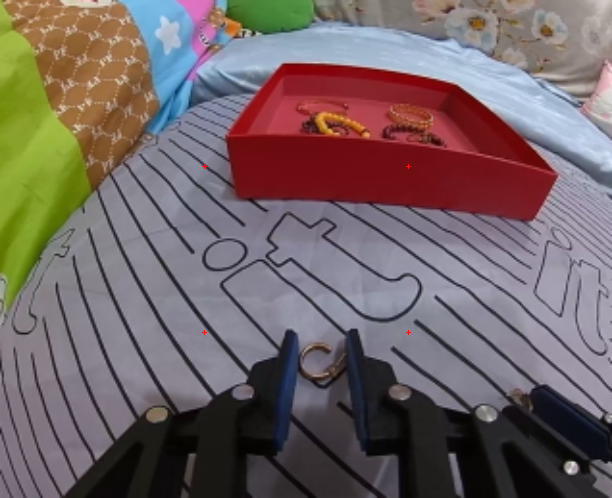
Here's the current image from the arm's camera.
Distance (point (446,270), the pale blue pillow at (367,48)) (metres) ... 0.594
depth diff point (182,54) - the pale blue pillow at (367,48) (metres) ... -0.191
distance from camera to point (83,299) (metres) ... 0.136
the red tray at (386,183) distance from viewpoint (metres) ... 0.180
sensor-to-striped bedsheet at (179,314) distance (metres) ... 0.135
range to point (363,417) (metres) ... 0.070
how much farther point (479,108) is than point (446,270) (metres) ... 0.110
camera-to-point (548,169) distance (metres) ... 0.161
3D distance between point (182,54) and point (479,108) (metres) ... 0.414
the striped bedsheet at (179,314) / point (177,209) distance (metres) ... 0.088
